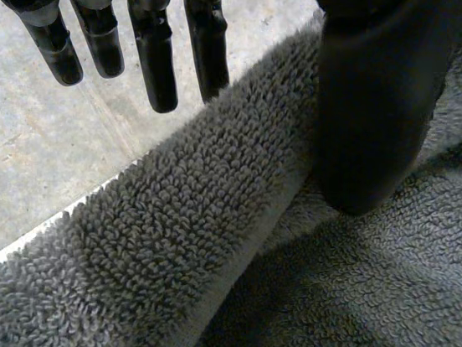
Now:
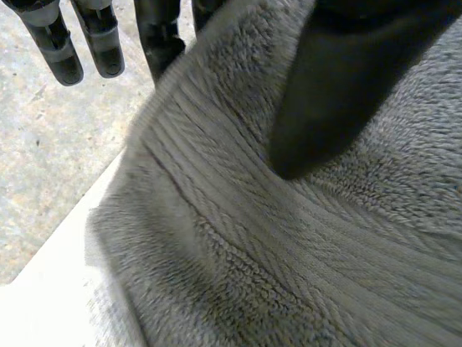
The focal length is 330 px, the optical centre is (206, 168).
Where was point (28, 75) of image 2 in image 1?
[7, 123]
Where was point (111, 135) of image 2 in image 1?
[66, 188]
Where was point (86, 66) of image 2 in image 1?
[61, 126]
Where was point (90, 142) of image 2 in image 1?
[45, 191]
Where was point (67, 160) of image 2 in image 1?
[18, 201]
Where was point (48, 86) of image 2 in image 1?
[21, 135]
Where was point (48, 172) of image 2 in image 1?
out of view
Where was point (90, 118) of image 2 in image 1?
[51, 170]
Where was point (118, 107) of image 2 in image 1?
[80, 166]
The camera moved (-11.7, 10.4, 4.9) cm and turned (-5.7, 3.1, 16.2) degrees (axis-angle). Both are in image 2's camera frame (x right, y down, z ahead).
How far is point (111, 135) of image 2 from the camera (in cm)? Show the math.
Same point in image 1: (66, 188)
Lens distortion: small
Corrected for the turn = (66, 188) rotated by (5.7, -3.1, -16.2) degrees = (53, 197)
Disparity in y = 197 − 135 = 62 px
Pixels from centre = 197 − 168 = 29 px
Depth = (focal length × move down − pixels from centre × move ahead) / disparity = (330 × 10.4 − 29 × 4.9) / 62 = (3432 − 142.1) / 62 = 3289.9 / 62 = 53.1 cm
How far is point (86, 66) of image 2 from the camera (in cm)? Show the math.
Same point in image 1: (61, 126)
Lens distortion: small
Corrected for the turn = (61, 126) rotated by (5.7, -3.1, -16.2) degrees = (27, 138)
Disparity in y = 138 − 66 = 72 px
Pixels from centre = 138 − 168 = -30 px
Depth = (focal length × move down − pixels from centre × move ahead) / disparity = (330 × 10.4 − (-30) × 4.9) / 72 = (3432 − (-147)) / 72 = 3579 / 72 = 49.7 cm
